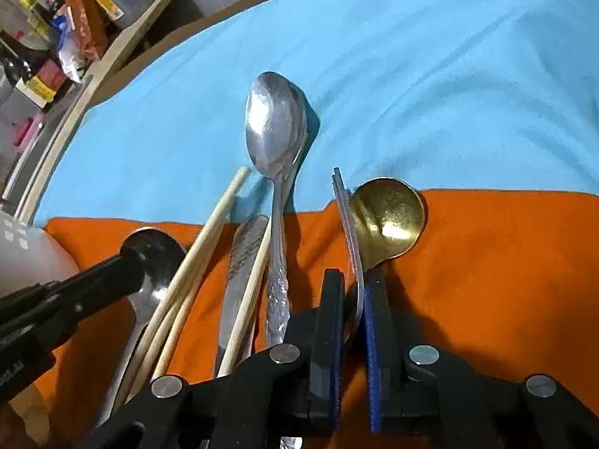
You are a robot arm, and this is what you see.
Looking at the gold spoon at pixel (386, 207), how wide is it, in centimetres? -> 2.5 centimetres.
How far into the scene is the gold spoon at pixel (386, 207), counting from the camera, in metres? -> 0.133 metres.
